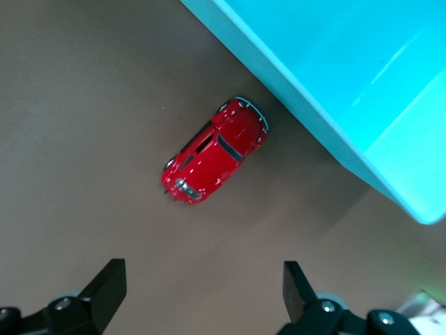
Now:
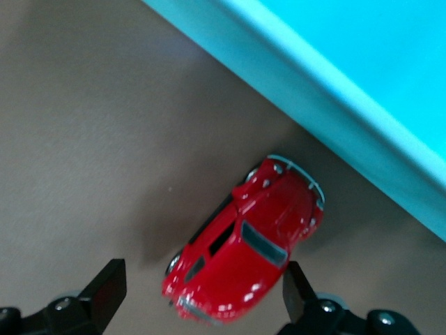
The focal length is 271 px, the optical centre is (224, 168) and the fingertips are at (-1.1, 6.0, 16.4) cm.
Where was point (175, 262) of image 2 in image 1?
[171, 162]
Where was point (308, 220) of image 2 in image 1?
[256, 138]
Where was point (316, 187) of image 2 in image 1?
[263, 120]
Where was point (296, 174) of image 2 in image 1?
[252, 110]
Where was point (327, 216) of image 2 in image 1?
[270, 140]
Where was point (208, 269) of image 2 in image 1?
[195, 161]
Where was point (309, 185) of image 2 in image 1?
[259, 118]
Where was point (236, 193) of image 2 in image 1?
[213, 119]
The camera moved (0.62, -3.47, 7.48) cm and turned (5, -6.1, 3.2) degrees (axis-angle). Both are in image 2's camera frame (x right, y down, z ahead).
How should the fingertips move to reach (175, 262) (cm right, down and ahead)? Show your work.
Match in image 1: (171, 162)
Lens distortion: small
Without the rotation = (171, 162) rotated by (-5, 6.1, -3.2) degrees = (201, 188)
Shift in y = 188 - 262 = -74 px
Pixels from centre = 188 - 168 = 20 px
Depth = (focal length * move down - pixels from centre * move ahead) / shift = (271 * (-3.47) - 20 * 7.48) / (-74) = (-940.37 - 149.6) / (-74) = -1089.97 / (-74) = 14.7 cm
Right of the camera = (x - centre x) * depth / focal length = (175 - 224) * 14.7 / 271 = -2.7 cm
Down from the camera = (y - centre y) * depth / focal length = (262 - 168) * 14.7 / 271 = 5.1 cm
From the fingertips = (right, down, depth) - fingertips = (-2.7, 5.1, 14.7) - (-1.1, 6.0, 16.4) = (-1.6, -0.9, -1.7) cm
If I closed now, would that point be between the fingertips? maybe
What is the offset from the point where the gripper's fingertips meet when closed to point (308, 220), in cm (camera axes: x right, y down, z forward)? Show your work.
Match in image 1: (256, 138)
Lens distortion: small
Without the rotation = (256, 138) rotated by (-5, 6.1, -3.2) degrees = (284, 159)
Shift in y = 159 - 220 = -61 px
Pixels from centre = 159 - 168 = -9 px
Depth = (focal length * move down - pixels from centre * move ahead) / shift = (271 * (-3.47) - (-9) * 7.48) / (-61) = (-940.37 - (-67.32)) / (-61) = -873.05 / (-61) = 14.3 cm
Right of the camera = (x - centre x) * depth / focal length = (308 - 224) * 14.3 / 271 = 4.4 cm
Down from the camera = (y - centre y) * depth / focal length = (220 - 168) * 14.3 / 271 = 2.7 cm
From the fingertips = (right, down, depth) - fingertips = (4.4, 2.7, 14.3) - (-1.1, 6.0, 16.4) = (5.5, -3.3, -2.1) cm
If I closed now, would that point be between the fingertips? no
